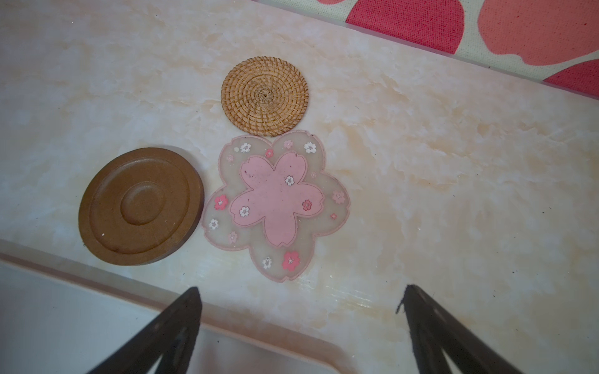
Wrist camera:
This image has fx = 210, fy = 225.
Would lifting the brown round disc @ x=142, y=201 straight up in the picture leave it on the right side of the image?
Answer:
no
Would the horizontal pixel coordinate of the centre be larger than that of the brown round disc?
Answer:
yes
